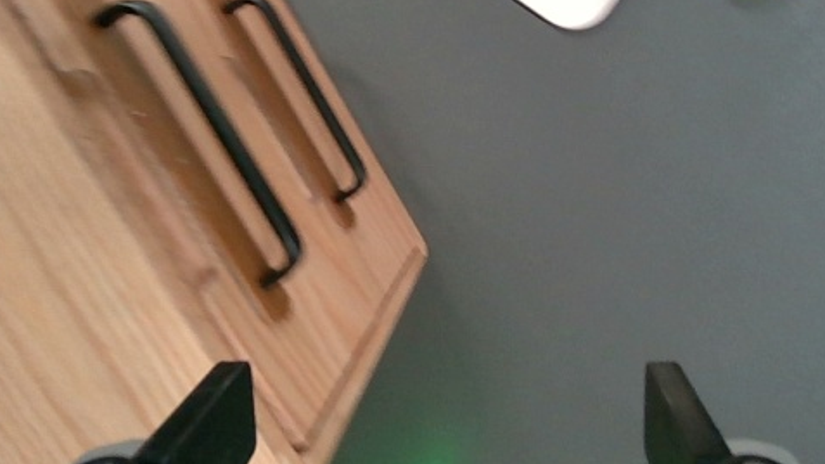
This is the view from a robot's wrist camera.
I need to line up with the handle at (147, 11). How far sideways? 16.1 centimetres to the left.
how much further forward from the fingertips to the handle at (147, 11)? 19.2 centimetres.
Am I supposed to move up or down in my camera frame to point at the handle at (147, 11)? Up.
